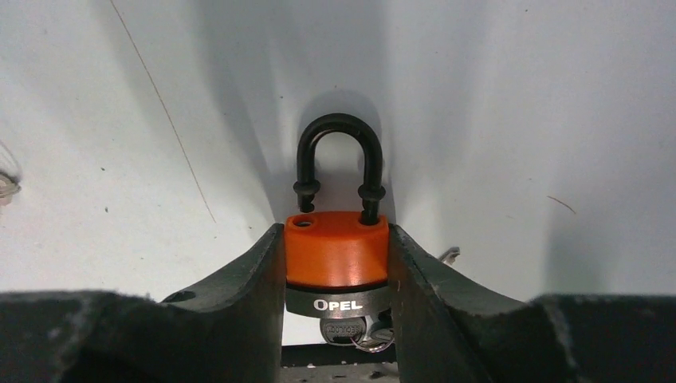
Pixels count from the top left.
Operator: Is the separation between point (207, 346) and the camera under 1.2 inches?
Robot: no
Operator: Let me know the depth of the orange padlock at (337, 248).
Robot: approximately 4.9 inches
Operator: Please report the distance between the lens and the key at (351, 329).
Robot: approximately 5.7 inches
Operator: Is point (451, 333) located more distant from the camera compared to point (240, 151)?
Robot: no
